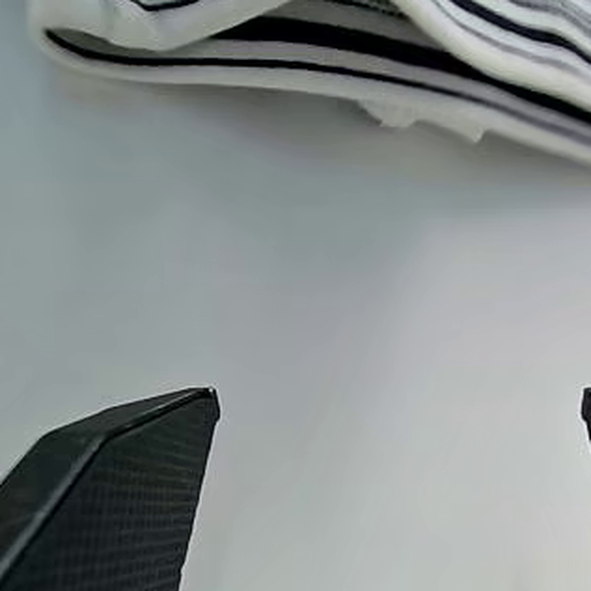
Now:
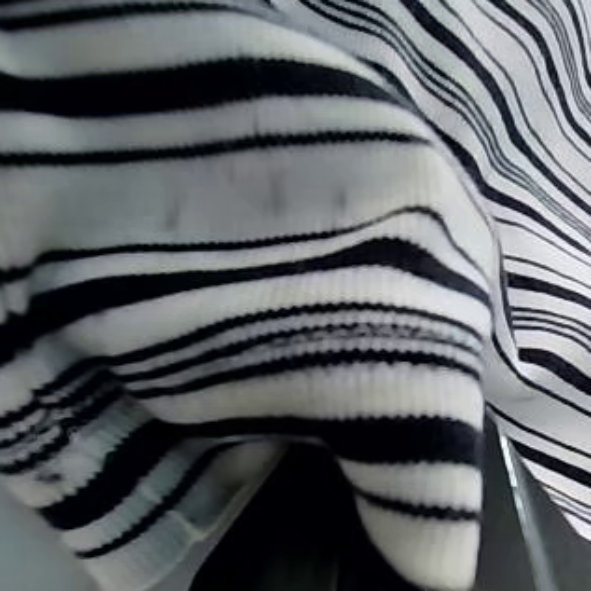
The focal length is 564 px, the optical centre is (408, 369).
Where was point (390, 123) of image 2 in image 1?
out of view
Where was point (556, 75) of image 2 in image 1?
out of view
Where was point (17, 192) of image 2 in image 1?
out of view
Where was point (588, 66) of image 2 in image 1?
out of view
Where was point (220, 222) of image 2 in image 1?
out of view
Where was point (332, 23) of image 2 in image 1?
out of view
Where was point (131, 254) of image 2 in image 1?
out of view
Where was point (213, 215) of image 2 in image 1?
out of view
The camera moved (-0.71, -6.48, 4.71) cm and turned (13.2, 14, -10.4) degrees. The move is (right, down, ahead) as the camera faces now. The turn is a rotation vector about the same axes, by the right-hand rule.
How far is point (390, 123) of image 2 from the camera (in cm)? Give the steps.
Match in image 1: out of view, so can't triangulate
Estimated depth ~ 6.7 cm
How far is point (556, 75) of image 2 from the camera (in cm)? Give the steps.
Match in image 1: out of view, so can't triangulate
Estimated depth ~ 13.9 cm
